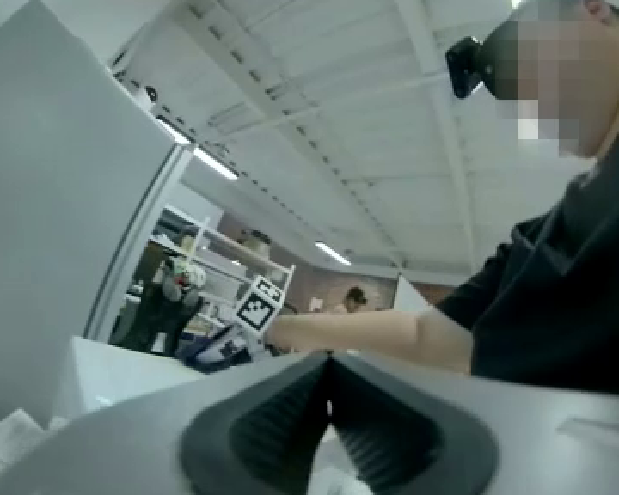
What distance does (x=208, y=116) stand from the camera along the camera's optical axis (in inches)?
107.43

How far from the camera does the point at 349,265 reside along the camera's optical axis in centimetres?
477.0

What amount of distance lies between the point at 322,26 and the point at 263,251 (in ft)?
10.756

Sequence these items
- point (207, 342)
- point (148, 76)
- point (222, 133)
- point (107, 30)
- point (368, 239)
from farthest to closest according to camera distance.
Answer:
1. point (368, 239)
2. point (222, 133)
3. point (148, 76)
4. point (107, 30)
5. point (207, 342)

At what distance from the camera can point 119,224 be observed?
529mm

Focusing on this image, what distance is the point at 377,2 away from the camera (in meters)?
1.149

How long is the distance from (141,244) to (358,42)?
181.6 cm

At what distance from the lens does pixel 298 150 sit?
259.0 cm

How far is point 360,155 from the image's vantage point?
2.701 metres

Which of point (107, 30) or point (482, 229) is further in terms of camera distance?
point (482, 229)

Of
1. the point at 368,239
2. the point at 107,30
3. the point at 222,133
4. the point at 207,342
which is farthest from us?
the point at 368,239

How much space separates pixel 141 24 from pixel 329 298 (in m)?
4.571

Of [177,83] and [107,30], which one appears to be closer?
[107,30]

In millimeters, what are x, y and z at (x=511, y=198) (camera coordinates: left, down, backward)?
(-2256, -510, -2431)

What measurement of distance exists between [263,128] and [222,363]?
2.257m

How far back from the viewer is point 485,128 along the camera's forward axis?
1751mm

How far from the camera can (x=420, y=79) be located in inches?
53.65

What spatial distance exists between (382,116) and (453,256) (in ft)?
11.019

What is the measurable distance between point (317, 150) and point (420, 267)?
3023 millimetres

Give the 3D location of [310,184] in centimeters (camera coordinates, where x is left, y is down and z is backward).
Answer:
(-1.2, -87.1, -352.8)

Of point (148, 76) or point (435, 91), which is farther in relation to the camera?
point (148, 76)

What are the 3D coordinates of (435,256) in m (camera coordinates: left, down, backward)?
(-2.401, 0.206, -4.670)

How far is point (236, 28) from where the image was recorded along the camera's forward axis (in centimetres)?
155.6
